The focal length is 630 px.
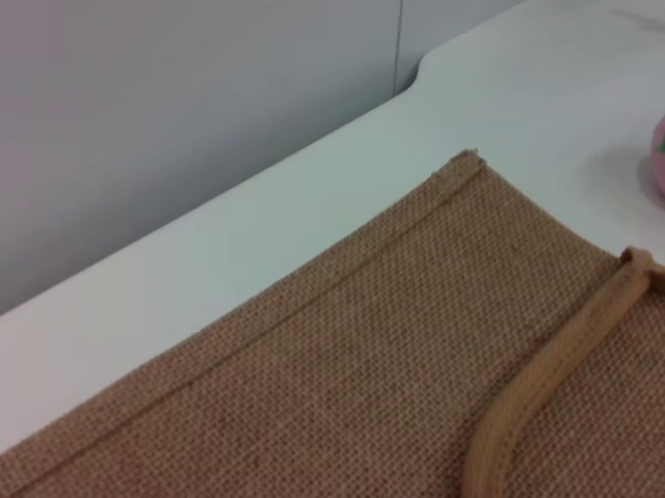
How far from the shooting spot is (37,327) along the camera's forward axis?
0.935ft

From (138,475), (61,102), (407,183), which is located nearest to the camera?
(138,475)

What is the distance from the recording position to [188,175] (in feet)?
1.176

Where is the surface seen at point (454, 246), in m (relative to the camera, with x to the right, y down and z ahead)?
(0.062, -0.003, 0.305)

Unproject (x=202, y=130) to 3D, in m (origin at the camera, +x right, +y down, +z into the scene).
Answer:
(-0.068, -0.067, 0.349)

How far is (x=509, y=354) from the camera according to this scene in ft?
0.860

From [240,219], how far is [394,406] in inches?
5.49

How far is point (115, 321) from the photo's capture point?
11.28 inches

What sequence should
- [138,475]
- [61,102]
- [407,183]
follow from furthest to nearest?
[407,183]
[61,102]
[138,475]

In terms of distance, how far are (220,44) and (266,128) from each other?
67 millimetres

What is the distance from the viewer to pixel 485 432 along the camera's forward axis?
0.233 meters

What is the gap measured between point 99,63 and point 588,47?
1.156 feet

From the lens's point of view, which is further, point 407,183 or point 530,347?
point 407,183

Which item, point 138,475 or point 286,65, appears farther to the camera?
point 286,65

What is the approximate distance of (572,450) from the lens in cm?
23.4

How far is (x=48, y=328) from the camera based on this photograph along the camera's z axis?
11.20 inches

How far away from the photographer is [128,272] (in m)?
0.309

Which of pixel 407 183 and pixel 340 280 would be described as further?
pixel 407 183

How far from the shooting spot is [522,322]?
275 mm

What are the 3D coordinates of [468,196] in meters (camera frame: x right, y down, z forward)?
(0.073, -0.028, 0.325)

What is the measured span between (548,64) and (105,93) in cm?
30.8

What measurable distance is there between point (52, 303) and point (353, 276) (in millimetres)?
140

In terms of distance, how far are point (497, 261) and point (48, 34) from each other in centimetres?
22.0
